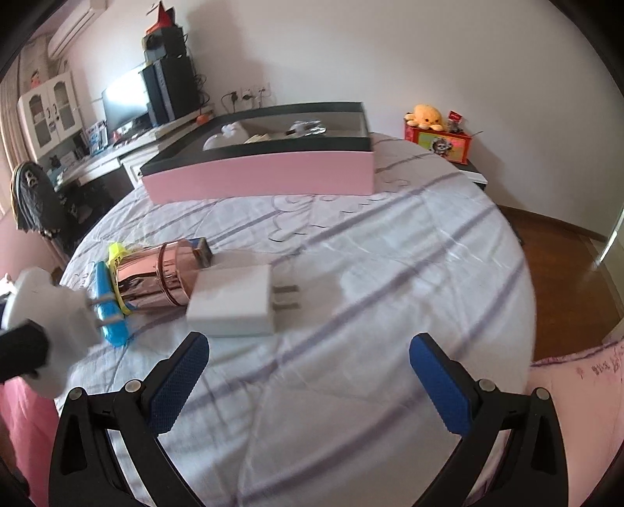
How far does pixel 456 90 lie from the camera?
829 mm

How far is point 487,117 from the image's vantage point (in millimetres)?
870

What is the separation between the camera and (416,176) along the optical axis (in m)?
0.239

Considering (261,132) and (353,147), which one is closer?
(353,147)

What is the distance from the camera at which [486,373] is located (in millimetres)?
94

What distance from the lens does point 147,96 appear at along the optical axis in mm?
772

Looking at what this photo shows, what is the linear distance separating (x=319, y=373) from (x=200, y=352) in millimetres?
58

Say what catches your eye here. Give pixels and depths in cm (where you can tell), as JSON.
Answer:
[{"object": "monitor", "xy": [124, 105]}, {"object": "pink pillow", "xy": [577, 374]}, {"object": "adapter", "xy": [42, 308]}, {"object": "white square charger", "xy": [234, 300], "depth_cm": 12.7}, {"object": "rose-gold cylinder", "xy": [156, 280], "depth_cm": 12.4}, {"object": "orange plush", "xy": [424, 114], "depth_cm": 85.2}]

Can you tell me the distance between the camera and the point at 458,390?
0.061m

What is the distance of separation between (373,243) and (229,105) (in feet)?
4.610

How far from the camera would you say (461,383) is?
0.208 ft

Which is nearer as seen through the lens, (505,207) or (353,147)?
(353,147)

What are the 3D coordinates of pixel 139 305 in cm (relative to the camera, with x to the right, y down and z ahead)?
(-11.1, 2.5, 12.9)

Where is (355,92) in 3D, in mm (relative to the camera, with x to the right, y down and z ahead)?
(251, -907, 987)

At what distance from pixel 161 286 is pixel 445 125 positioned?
4.328 feet

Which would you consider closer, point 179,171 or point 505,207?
point 179,171

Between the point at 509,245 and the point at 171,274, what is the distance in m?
0.259

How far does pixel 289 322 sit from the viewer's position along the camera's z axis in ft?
0.441
